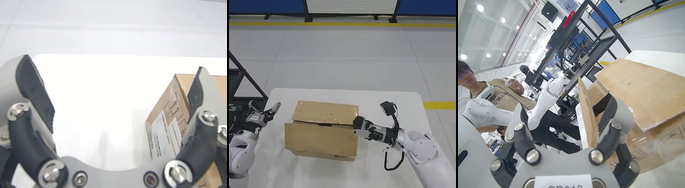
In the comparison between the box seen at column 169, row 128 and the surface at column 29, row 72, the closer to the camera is the surface at column 29, row 72.
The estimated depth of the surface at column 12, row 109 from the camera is 83 mm.
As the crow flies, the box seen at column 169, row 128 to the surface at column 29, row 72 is 215 mm.
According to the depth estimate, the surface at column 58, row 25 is 1454 mm from the camera.
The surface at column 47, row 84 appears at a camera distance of 392 mm.
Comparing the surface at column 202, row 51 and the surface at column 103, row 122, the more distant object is the surface at column 202, row 51.
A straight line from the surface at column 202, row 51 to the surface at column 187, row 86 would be 1535 mm long.
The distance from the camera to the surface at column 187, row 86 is 226 mm.
